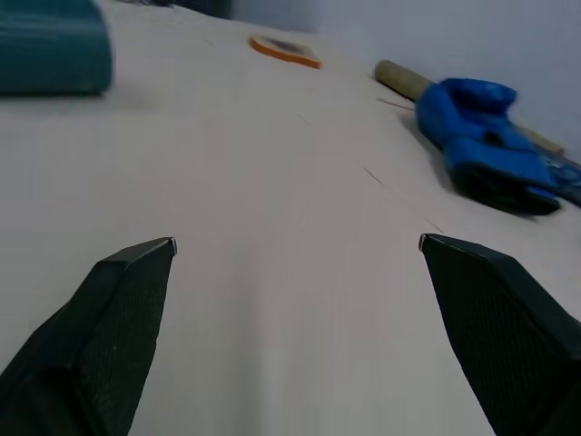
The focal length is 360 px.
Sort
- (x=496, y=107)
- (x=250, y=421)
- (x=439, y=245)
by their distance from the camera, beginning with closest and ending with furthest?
(x=439, y=245) < (x=250, y=421) < (x=496, y=107)

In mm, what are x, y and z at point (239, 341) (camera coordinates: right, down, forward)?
(-24, 67, 188)

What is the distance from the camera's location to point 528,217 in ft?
1.489

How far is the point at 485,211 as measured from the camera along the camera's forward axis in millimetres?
427

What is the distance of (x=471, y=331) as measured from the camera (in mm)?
76

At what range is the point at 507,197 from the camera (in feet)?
1.413

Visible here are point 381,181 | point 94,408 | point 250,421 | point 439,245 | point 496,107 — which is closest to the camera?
point 94,408

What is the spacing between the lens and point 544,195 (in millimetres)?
425

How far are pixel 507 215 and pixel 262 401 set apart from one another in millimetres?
402

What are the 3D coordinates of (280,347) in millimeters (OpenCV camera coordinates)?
(-2, 71, 193)

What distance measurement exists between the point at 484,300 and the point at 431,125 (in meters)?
0.523

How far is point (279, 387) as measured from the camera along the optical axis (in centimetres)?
17.5

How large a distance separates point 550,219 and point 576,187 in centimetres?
11.7

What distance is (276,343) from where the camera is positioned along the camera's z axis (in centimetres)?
19.4

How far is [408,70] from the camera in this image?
2.460ft

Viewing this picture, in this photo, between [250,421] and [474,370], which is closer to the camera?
[474,370]

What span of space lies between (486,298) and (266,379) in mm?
132

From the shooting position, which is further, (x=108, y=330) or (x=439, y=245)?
(x=439, y=245)

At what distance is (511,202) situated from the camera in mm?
432

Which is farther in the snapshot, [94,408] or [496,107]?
[496,107]

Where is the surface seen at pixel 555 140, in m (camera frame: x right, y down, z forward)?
(0.475, -0.132, 0.621)

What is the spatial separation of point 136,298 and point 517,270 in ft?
0.256
